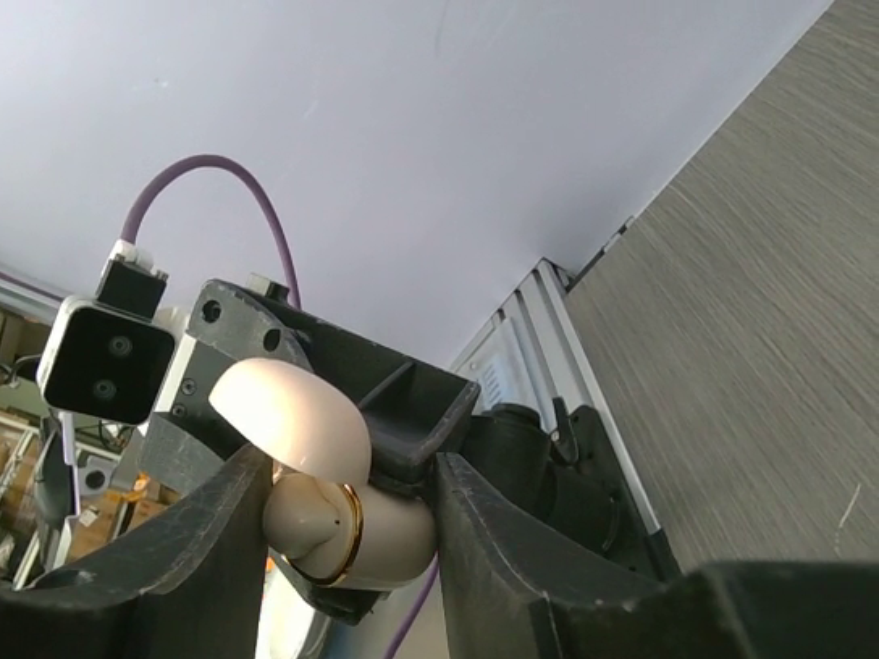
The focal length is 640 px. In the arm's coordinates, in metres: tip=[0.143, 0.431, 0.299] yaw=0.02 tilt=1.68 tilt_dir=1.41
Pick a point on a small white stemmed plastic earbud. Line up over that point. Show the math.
Small white stemmed plastic earbud: at (349, 533)
Spot straight below the gripper: (352, 463)
Error right in the image ≈ 0.010 m
Error up in the image ≈ -0.031 m
Image right, in the arm's axes = (cos(yaw), sin(yaw)) = (cos(0.02), sin(0.02)) = (1.000, 0.020)
Image up, in the arm's axes = (-sin(yaw), cos(yaw)) = (-0.020, 1.000)
Move = error right × image right + error up × image up = 0.010 × (1.000, 0.020) + (-0.031) × (-0.020, 1.000) = (0.011, -0.031) m
New position = tip + move = (0.143, 0.431) + (0.011, -0.031) = (0.154, 0.400) m
Length of the move = √(0.011² + (-0.031)²) = 0.033 m
Lined up already (within 0.02 m)? 0.033 ≥ 0.02, so no
